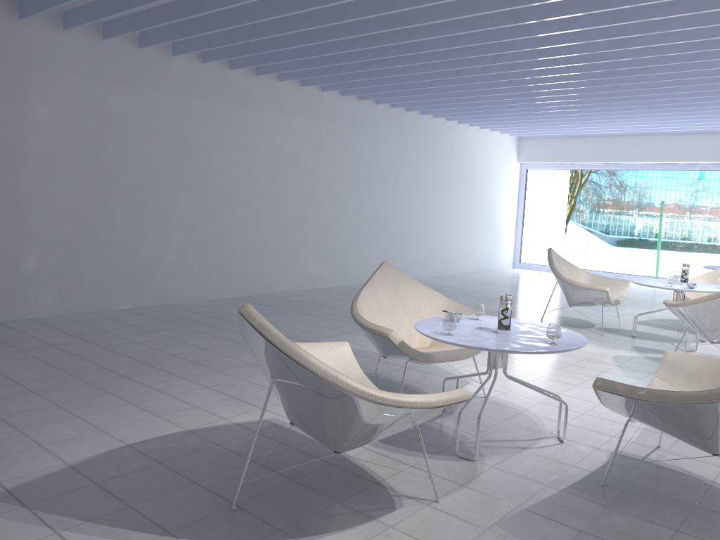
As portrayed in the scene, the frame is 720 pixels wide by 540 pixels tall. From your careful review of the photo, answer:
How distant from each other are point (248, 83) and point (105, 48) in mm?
1625

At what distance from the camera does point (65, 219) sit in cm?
549

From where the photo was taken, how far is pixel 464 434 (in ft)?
10.3

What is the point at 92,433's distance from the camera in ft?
9.53

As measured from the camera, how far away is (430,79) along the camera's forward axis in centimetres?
664

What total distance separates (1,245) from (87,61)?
1.76 m

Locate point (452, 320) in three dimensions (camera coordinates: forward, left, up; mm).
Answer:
(2877, -427, -235)

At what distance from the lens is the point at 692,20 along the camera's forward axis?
437cm

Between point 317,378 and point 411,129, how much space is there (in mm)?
7513

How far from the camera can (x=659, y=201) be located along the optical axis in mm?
11778

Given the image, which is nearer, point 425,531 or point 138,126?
point 425,531

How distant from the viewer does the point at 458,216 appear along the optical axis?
1034 centimetres

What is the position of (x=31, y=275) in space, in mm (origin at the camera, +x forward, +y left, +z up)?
(5324, 2801, -51)

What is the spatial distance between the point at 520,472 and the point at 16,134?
470 centimetres

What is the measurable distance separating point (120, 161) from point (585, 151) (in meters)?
8.05

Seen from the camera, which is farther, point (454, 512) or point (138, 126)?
point (138, 126)

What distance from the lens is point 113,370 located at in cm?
392

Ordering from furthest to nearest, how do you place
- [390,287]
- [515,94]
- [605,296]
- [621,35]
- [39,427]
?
[515,94]
[605,296]
[621,35]
[390,287]
[39,427]

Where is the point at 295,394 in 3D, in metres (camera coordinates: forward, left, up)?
(2.23, 0.23, -0.44)

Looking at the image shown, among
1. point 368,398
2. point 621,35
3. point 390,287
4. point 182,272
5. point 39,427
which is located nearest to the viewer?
point 368,398

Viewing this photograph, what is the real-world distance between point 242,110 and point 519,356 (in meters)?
4.01

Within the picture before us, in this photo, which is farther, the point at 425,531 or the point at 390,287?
the point at 390,287

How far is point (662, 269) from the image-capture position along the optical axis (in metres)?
11.8
